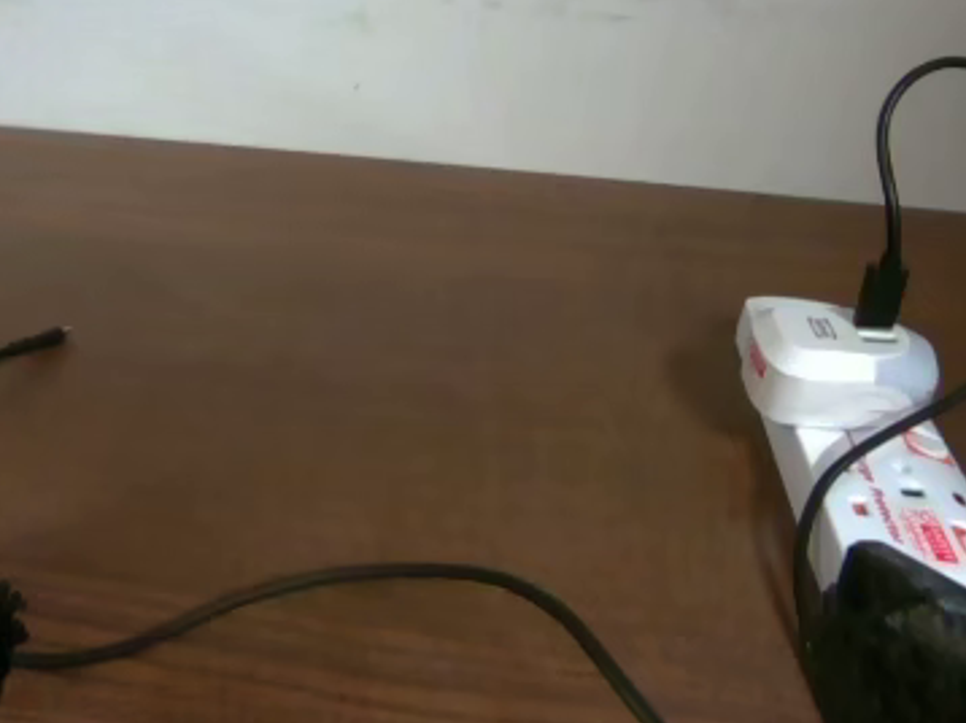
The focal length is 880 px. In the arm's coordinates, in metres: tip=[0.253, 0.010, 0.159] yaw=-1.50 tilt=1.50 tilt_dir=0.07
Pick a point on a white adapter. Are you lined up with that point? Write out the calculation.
White adapter: pixel (837, 381)
Where the gripper would land if lowered straight down: below the image
Error right in the image ~ 0.168 m
Error up in the image ~ 0.210 m
Image right, in the arm's axes = (cos(yaw), sin(yaw)) = (cos(-1.50), sin(-1.50)) = (0.071, -0.997)
Image up, in the arm's axes = (-sin(yaw), cos(yaw)) = (0.997, 0.071)
Move = error right * image right + error up * image up = 0.168 * (0.071, -0.997) + 0.210 * (0.997, 0.071) = (0.221, -0.153) m
Target = tip + move = (0.253, 0.010) + (0.221, -0.153) = (0.474, -0.143) m
Length of the move = sqrt(0.221**2 + (-0.153)**2) = 0.269 m
Lined up (within 0.02 m)? 0.269 >= 0.02, so no
